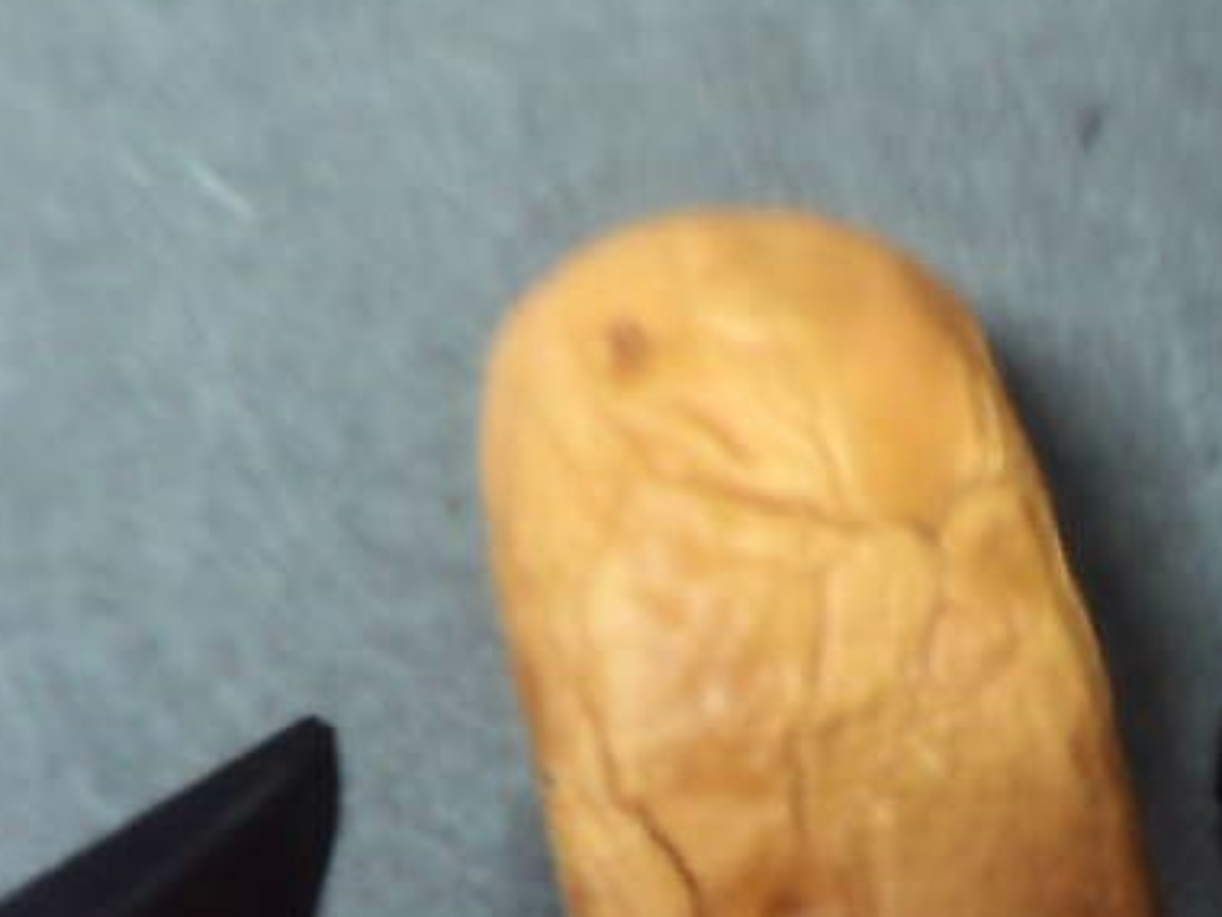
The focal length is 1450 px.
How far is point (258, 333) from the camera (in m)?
0.163
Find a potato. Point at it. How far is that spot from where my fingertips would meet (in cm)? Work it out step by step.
Where the fingertips would meet: pixel (786, 761), depth ~ 12.3 cm
Potato: pixel (815, 709), depth ~ 10.6 cm
Ahead = object depth - fingertip depth = 10.6 - 12.3 = -1.7 cm
Right of the fingertips ~ 0.2 cm
Down from the fingertips ~ -0.8 cm
Total distance = sqrt(ahead**2 + right**2 + down**2) = sqrt((-1.7)**2 + 0.2**2 + (-0.8)**2) = 1.9 cm
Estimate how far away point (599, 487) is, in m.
0.114
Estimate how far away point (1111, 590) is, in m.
0.151
